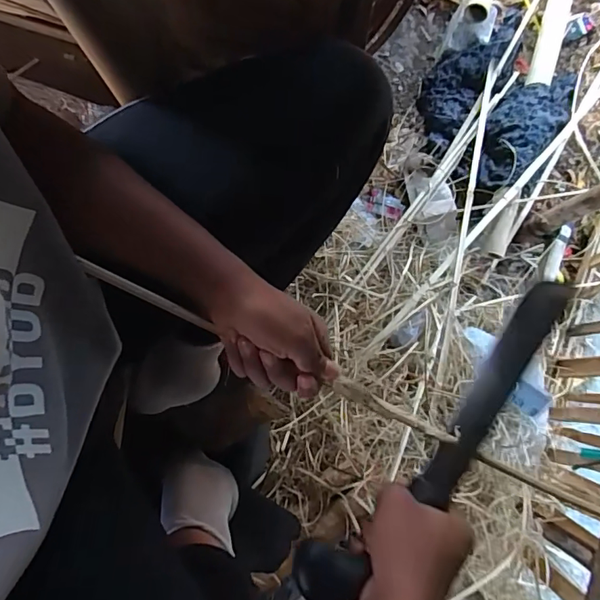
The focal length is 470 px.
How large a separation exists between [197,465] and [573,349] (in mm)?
994

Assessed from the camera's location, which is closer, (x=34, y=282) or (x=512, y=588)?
(x=34, y=282)

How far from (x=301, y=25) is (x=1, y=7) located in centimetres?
36.0

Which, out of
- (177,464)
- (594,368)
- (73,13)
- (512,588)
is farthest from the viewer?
(594,368)

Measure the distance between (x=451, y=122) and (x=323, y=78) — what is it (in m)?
0.949

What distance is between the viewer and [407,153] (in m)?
1.288

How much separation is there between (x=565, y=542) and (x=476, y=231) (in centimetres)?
66.9

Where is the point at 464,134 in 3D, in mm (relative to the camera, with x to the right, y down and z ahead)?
(447, -451, 1260)

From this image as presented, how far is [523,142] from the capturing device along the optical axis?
117.9 centimetres

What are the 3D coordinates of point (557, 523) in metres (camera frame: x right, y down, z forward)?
(0.490, 0.421, 0.960)

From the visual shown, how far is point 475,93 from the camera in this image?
4.113 feet

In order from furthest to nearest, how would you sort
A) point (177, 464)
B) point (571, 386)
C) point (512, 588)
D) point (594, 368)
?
point (571, 386)
point (594, 368)
point (512, 588)
point (177, 464)

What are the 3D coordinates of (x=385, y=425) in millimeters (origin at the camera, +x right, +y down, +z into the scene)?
(180, 260, 1033)

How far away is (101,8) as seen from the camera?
344mm

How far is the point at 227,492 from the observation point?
676 millimetres

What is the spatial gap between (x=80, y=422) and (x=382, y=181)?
107.8cm

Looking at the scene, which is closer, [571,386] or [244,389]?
[244,389]

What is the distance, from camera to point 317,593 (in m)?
0.404

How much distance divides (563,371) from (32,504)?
1.135 m

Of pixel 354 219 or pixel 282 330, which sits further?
pixel 354 219

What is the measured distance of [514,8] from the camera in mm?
1394

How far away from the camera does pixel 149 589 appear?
18.13 inches

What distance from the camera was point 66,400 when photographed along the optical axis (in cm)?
36.3
